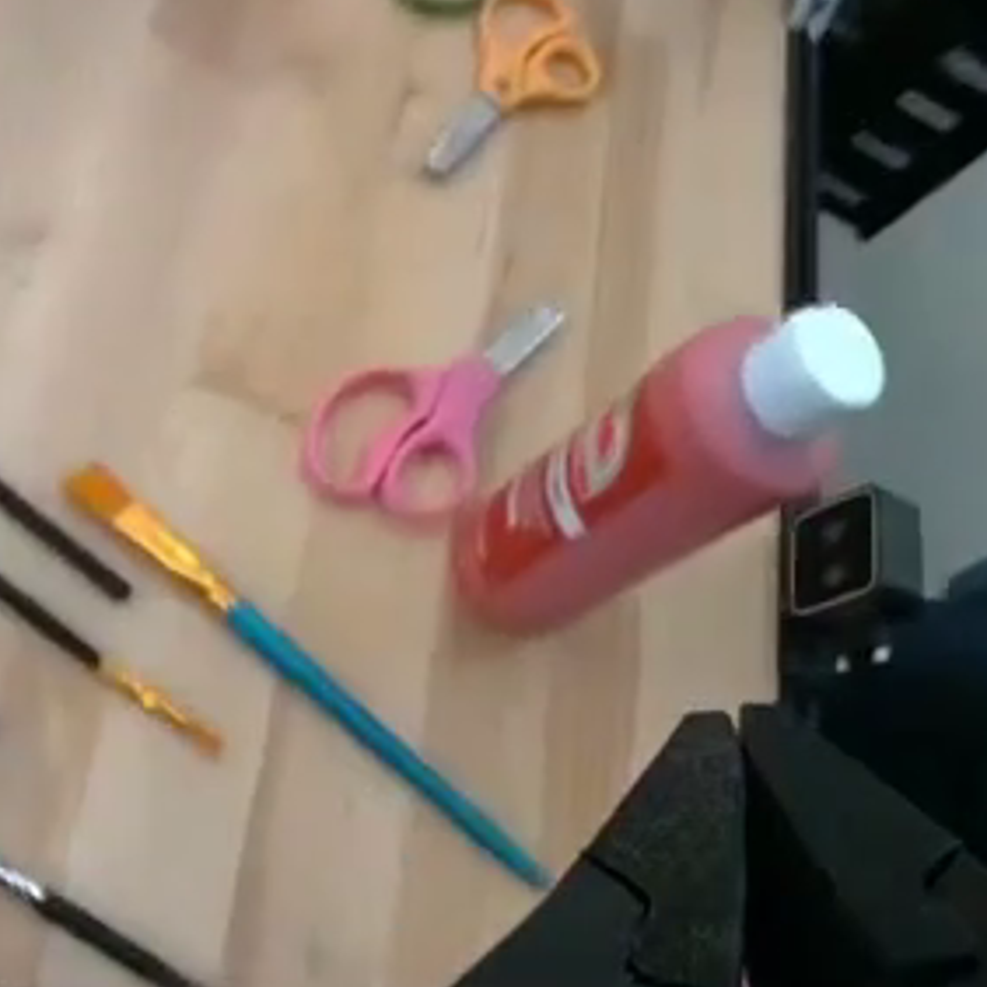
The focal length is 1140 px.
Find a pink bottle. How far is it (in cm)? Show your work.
Location: (708, 446)
Edges: (629, 396), (706, 542)
Size in the image = sqrt((706 - 629)**2 + (542 - 396)**2) = 165 px
True size ~ 4.3 cm
Distance from the camera = focal length * true size / size in the image = 1140 * 4.3 / 165 = 29.7 cm
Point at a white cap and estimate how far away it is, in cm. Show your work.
Location: (810, 372)
Edges: (746, 402), (874, 337)
Size in the image = sqrt((874 - 746)**2 + (402 - 337)**2) = 144 px
True size ~ 3.4 cm
Distance from the camera = focal length * true size / size in the image = 1140 * 3.4 / 144 = 26.9 cm
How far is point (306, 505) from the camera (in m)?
0.357
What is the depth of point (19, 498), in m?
0.309
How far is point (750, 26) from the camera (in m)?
0.568
